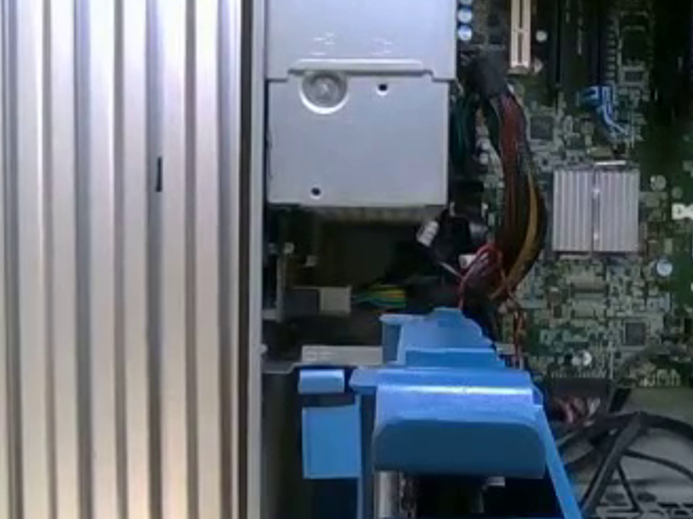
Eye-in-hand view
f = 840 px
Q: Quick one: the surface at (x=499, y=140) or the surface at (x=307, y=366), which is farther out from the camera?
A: the surface at (x=499, y=140)
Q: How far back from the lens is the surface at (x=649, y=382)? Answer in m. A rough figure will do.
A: 0.43 m
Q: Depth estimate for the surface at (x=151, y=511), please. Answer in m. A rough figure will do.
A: 0.45 m
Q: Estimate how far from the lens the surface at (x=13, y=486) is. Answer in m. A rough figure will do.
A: 0.45 m
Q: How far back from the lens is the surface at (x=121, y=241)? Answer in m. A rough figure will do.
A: 0.46 m
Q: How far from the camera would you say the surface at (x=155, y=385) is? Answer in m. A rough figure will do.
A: 0.45 m
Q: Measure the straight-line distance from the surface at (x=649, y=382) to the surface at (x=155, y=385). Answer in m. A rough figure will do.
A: 0.26 m
